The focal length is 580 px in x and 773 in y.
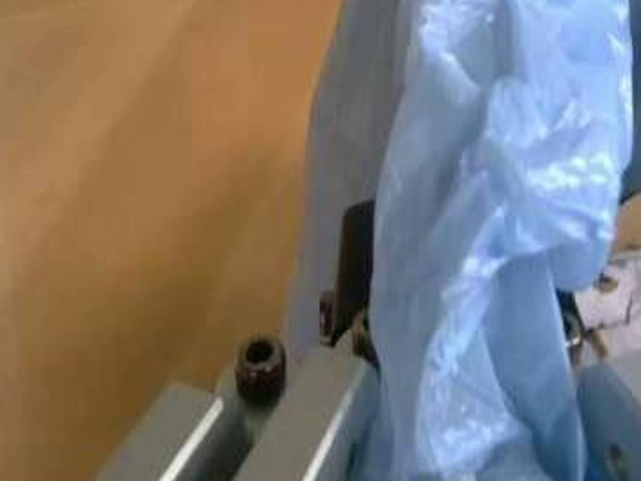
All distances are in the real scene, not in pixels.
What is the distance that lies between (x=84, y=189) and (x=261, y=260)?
0.156 metres

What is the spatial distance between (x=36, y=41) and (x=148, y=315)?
0.762ft

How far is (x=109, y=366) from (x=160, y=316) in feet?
0.148

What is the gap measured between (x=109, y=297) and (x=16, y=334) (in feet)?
0.218

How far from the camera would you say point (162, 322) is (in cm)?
47.8

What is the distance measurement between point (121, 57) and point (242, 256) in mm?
191

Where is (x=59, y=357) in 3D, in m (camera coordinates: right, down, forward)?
(-0.195, 0.065, 0.465)

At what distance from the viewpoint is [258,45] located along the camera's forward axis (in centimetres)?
56.9

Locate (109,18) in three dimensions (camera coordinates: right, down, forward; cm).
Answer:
(-20.0, -16.0, 56.8)

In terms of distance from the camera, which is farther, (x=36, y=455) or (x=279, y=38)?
(x=279, y=38)

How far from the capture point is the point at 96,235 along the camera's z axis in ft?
1.632

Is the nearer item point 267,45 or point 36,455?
point 36,455

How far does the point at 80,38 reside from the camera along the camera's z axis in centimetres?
55.9

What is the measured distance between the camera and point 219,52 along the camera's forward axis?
56.4 cm

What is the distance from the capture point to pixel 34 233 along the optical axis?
0.495 metres

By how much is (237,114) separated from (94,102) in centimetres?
12.5

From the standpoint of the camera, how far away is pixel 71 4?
0.570 m

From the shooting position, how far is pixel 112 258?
0.492 m

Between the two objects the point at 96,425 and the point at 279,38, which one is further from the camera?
the point at 279,38

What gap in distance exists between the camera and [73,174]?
513 millimetres

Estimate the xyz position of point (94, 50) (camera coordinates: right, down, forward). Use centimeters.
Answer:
(-20.7, -13.3, 55.5)
